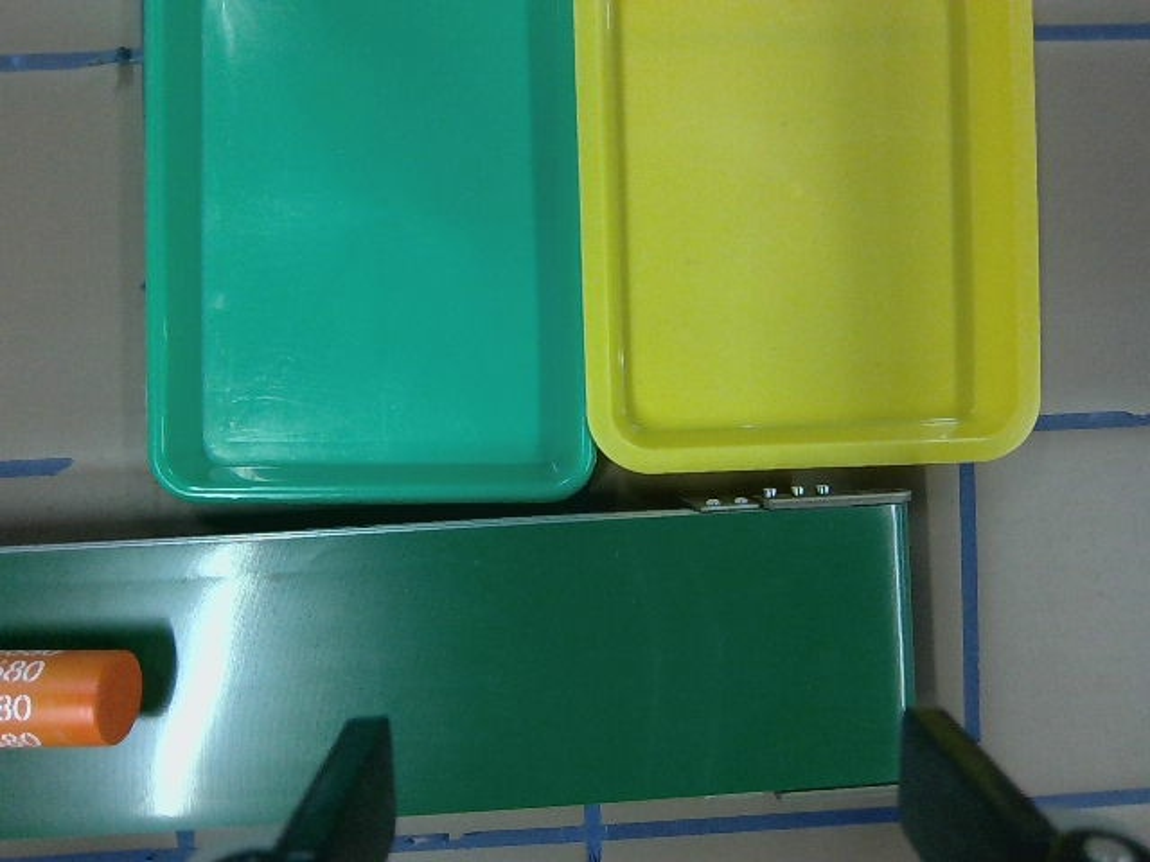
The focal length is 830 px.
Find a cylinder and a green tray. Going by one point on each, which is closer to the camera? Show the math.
Cylinder: pixel (65, 699), depth ≈ 40.1 cm
Green tray: pixel (365, 315), depth ≈ 49.6 cm
Comparison: 40.1 < 49.6
Closer: cylinder
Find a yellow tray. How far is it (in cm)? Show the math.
Position in the image: (813, 196)
Edge pixels: (584, 237), (1036, 225)
Size in pixels = √((1036 - 584)² + (237 - 225)²) = 452 px
Physical size ≈ 26.4 cm
Distance from the camera = focal length · physical size / size in pixels = 830 · 26.4 / 452 = 48.5 cm
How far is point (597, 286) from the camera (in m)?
0.474
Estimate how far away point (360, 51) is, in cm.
49.1
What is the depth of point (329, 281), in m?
0.494
